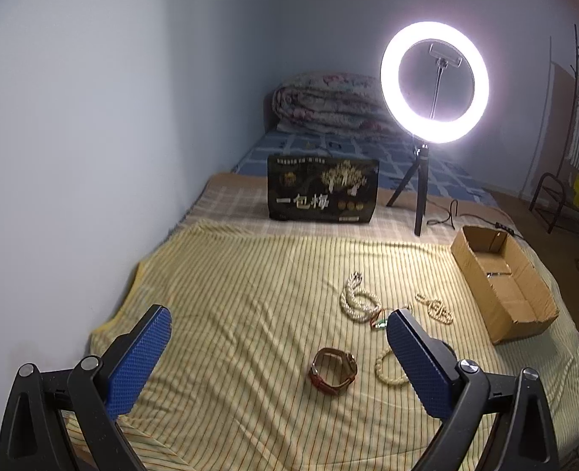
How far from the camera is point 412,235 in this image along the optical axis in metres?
0.560

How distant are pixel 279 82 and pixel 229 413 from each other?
5.223 feet

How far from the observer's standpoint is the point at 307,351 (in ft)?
1.070

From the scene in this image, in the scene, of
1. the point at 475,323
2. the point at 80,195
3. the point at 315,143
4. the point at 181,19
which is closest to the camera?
the point at 80,195

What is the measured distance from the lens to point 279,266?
0.452 metres

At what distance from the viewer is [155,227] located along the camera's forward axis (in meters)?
0.472

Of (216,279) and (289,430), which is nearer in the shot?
(289,430)

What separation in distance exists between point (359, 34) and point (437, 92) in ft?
4.071

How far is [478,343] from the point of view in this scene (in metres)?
0.316

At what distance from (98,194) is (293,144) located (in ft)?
2.996

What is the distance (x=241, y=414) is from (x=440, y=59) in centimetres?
66.4

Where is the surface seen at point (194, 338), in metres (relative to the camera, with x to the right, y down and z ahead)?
(-0.130, 0.143, 0.327)

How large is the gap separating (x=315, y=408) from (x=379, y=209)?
0.500 metres

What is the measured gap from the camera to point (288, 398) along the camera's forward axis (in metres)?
0.271

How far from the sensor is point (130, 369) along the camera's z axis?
0.068 m

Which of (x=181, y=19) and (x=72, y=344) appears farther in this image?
(x=181, y=19)

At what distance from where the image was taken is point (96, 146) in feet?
0.928

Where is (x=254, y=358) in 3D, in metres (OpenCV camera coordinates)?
(-0.045, 0.160, 0.313)

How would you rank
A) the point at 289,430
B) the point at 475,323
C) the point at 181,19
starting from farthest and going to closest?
the point at 181,19, the point at 475,323, the point at 289,430

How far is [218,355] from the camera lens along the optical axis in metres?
0.311

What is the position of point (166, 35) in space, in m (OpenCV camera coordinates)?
(-0.233, -0.389, 0.355)

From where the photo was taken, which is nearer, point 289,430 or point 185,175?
point 289,430

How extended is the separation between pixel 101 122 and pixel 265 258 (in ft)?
1.174
